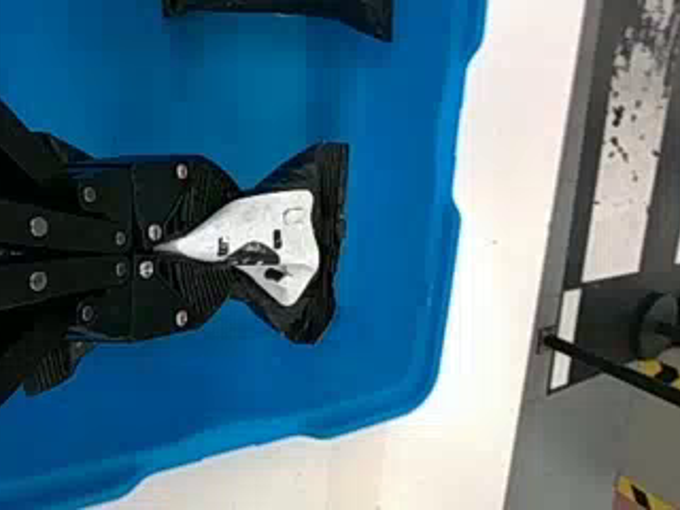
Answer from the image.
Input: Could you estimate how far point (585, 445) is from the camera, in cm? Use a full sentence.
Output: Point (585, 445) has a depth from the camera of 196.6 cm.
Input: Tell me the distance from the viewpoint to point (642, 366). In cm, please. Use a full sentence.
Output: From the viewpoint of this photo, point (642, 366) is 205.4 cm away.
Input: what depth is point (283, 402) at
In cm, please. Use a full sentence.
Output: Point (283, 402) has a depth from the camera of 24.1 cm.
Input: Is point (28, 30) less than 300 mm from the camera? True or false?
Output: true
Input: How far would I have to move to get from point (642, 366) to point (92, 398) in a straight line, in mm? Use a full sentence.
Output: Taking depth into account, point (642, 366) and point (92, 398) are 2446 mm apart.
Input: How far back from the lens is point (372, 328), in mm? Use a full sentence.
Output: Point (372, 328) is at a depth of 289 mm.
